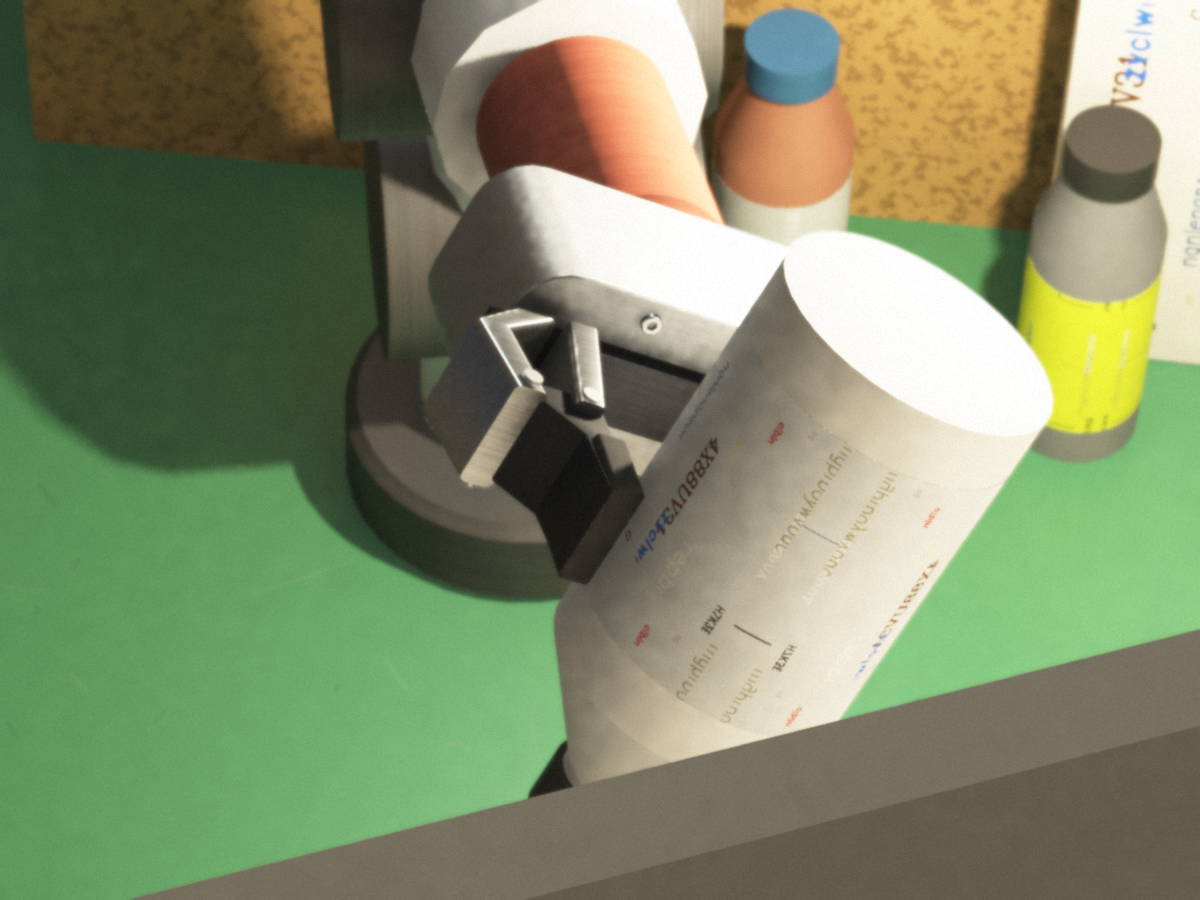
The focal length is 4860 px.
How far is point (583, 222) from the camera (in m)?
1.097
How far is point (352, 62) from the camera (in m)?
1.207
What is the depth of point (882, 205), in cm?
164.9
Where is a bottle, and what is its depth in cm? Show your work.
Position in the image: (794, 511)
Endpoints: (642, 473), (894, 639)
Span in pixels = √((894 − 642)² + (639 − 473)²) = 302 px
Actual span ≈ 6.4 cm
Depth = focal length × actual span / span in pixels = 4860 × 6.4 / 302 = 103.0 cm
